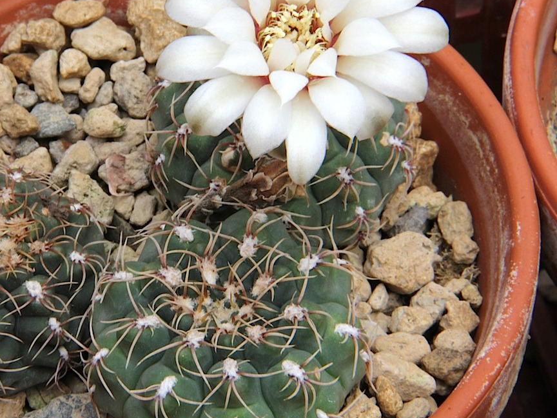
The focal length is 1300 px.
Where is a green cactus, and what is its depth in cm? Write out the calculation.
Position in the image: (267, 178)
Opposite edges: (154, 155), (395, 187)
Apparent size = √((395 − 154)² + (187 − 155)²) = 243 px
Actual size ≈ 5.8 cm
Distance = focal length × actual size ÷ apparent size = 1300 × 5.8 ÷ 243 = 31.0 cm
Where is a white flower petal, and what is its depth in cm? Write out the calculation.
Position in the image: (305, 139)
Opposite edges: (303, 183), (305, 92)
Apparent size = √((305 − 303)² + (183 − 92)²) = 91 px
Actual size ≈ 1.9 cm
Distance = focal length × actual size ÷ apparent size = 1300 × 1.9 ÷ 91 = 27.1 cm
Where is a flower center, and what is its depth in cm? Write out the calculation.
Position in the image: (293, 29)
Opposite edges: (260, 30), (322, 29)
Apparent size = √((322 − 260)² + (30 − 29)²) = 62 px
Actual size ≈ 1.3 cm
Distance = focal length × actual size ÷ apparent size = 1300 × 1.3 ÷ 62 = 27.3 cm
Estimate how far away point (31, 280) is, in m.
0.299
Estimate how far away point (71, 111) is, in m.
0.365
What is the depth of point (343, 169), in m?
0.302
